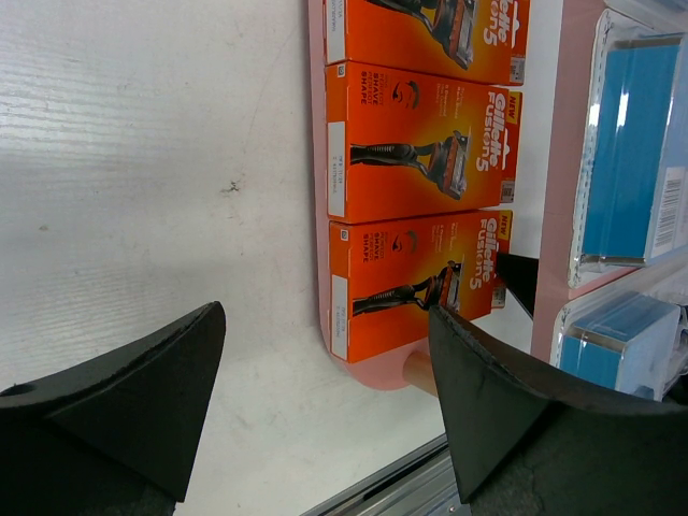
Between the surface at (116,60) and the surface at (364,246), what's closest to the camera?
The surface at (116,60)
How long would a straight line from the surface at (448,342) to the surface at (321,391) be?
10.1 in
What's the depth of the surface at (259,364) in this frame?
12.4 in
